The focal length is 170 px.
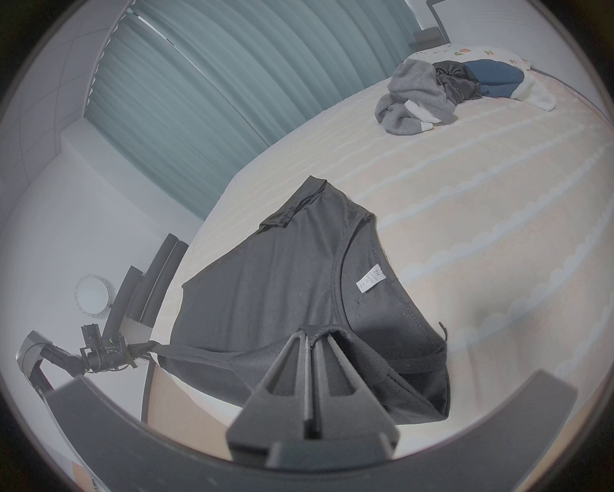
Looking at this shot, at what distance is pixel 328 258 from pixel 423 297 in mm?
124

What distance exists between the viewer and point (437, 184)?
0.593 feet

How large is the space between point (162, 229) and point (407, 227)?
269.0 centimetres

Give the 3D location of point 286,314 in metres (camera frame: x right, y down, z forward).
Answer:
(-0.026, 0.091, 0.211)

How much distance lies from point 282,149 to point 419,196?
2.718 feet

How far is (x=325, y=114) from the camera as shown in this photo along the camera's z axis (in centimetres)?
84.8

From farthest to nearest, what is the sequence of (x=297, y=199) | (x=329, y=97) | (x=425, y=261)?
1. (x=329, y=97)
2. (x=297, y=199)
3. (x=425, y=261)

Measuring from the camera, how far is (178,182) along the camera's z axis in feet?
5.899

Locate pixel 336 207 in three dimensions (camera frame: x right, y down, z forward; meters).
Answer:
(0.050, -0.063, 0.262)

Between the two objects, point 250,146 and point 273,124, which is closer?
point 273,124

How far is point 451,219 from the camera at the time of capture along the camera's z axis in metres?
0.150

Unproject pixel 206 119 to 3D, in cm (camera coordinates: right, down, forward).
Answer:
(-96.4, -122.2, 120.7)

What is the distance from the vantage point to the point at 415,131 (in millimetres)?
254

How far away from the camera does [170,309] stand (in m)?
0.529

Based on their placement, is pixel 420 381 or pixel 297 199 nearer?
pixel 420 381

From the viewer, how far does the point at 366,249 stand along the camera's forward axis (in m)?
0.196

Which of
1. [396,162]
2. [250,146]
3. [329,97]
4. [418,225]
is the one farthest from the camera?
[250,146]

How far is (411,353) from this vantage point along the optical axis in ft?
0.361

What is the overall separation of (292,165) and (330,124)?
0.308 metres

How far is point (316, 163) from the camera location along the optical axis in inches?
17.09

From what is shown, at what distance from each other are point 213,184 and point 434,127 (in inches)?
86.46

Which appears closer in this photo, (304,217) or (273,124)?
(304,217)

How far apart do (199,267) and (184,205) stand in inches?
88.89
